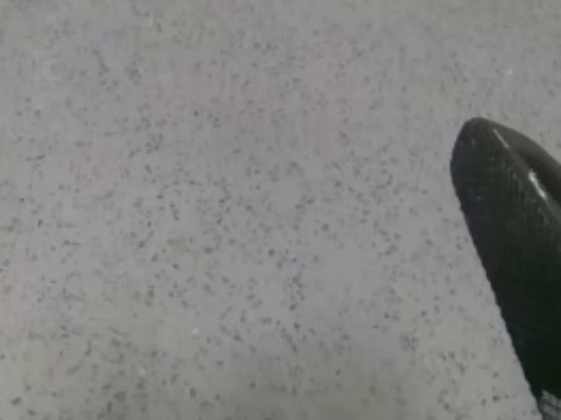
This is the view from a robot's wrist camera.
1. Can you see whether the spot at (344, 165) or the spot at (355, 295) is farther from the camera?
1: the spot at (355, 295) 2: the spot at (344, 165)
2
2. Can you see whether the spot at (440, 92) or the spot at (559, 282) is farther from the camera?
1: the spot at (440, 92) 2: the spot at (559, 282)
1
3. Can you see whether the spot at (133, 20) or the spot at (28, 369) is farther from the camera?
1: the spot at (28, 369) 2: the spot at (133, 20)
2
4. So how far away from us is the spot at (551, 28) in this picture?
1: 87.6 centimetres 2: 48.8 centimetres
2
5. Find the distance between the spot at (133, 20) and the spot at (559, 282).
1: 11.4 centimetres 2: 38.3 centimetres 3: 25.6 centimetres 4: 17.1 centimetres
2
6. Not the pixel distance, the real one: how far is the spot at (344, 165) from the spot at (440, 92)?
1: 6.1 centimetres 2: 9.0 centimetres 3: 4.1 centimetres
2
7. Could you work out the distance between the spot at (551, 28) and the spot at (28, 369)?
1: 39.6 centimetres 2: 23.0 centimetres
1
